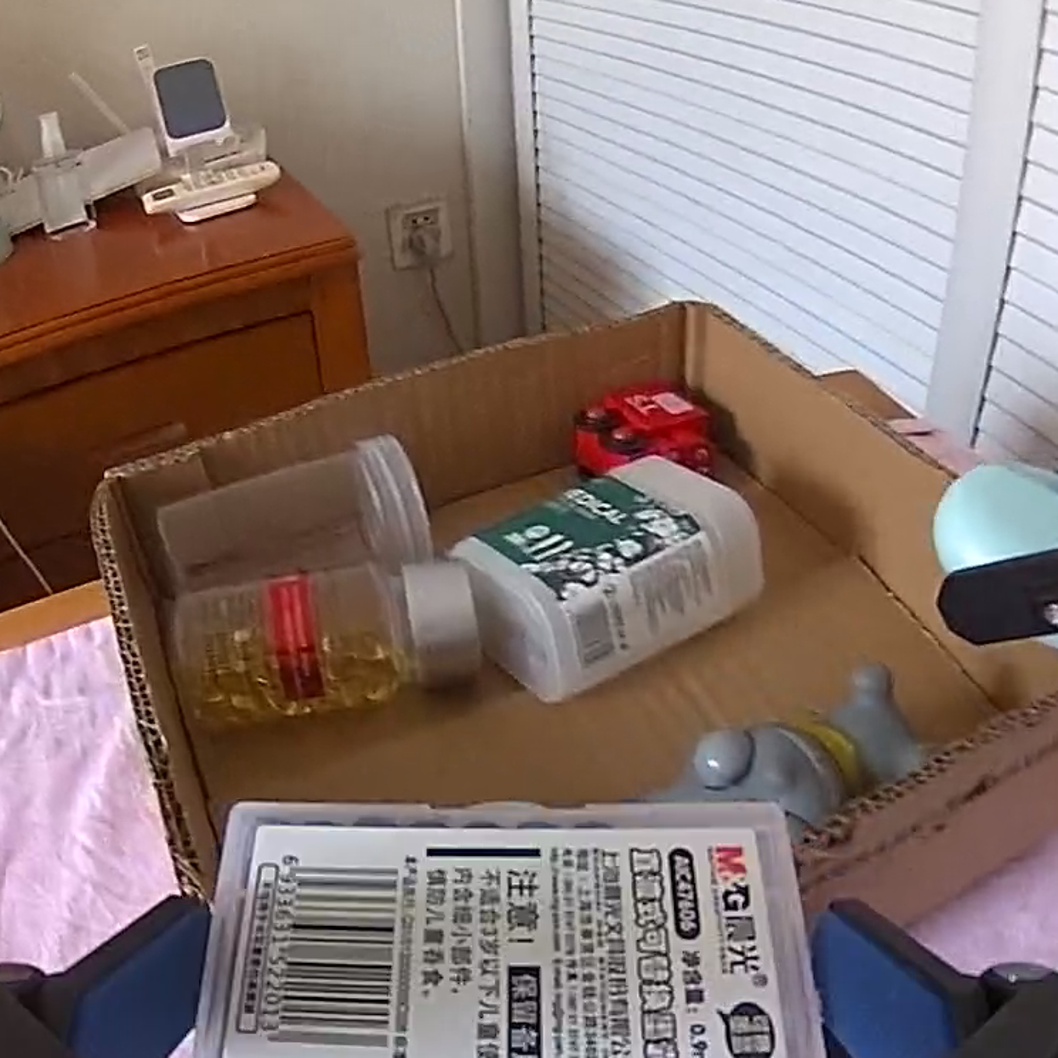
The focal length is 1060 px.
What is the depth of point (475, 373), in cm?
40.1
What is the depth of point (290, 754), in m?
0.330
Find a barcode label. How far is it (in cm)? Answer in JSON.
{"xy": [516, 973], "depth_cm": 14.1}
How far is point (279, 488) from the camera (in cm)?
36.0
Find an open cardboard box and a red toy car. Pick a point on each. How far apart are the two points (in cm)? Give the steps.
Open cardboard box: pixel (957, 802), depth ≈ 24.3 cm
Red toy car: pixel (647, 428), depth ≈ 40.8 cm
Difference across the image ≈ 13.8 cm
Depth difference = 40.8 - 24.3 = 16.5 cm
Straight-line distance = √(difference across the image² + depth difference²) = √(13.8² + 16.5²) = 21.5 cm
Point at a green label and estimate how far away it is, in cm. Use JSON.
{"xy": [570, 536], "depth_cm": 33.2}
